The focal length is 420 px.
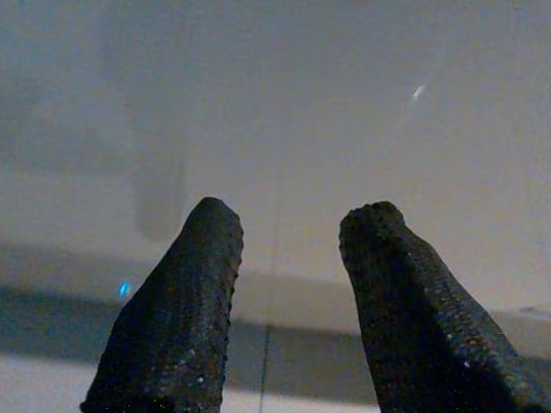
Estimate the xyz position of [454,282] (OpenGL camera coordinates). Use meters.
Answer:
(0.030, -0.013, -0.071)

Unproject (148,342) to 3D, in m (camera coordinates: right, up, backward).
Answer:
(-0.018, -0.019, -0.059)

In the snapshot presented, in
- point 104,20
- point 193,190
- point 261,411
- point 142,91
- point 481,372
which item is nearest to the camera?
point 481,372

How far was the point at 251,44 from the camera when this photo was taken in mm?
152

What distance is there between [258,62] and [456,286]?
0.395 ft

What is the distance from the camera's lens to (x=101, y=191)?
29.8cm

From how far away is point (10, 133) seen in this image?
0.229 m

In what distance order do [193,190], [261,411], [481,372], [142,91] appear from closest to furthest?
1. [481,372]
2. [142,91]
3. [193,190]
4. [261,411]

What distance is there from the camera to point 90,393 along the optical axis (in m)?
0.058

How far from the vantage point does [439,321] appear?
6.3 cm

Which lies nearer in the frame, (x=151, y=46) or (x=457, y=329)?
(x=457, y=329)

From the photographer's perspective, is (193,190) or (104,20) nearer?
(104,20)

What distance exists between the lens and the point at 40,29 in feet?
0.496

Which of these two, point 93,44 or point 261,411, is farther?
point 261,411

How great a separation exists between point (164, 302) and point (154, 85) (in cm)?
13.7

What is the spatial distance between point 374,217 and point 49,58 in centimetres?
15.1

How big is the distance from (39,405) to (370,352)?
2.065 ft

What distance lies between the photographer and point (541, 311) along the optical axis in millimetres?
544

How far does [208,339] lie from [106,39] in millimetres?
135

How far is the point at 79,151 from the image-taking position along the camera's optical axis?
0.798 ft

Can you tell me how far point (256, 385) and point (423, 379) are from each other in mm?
612

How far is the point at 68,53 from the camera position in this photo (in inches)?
6.40

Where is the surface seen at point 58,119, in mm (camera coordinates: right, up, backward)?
(-113, 45, -211)
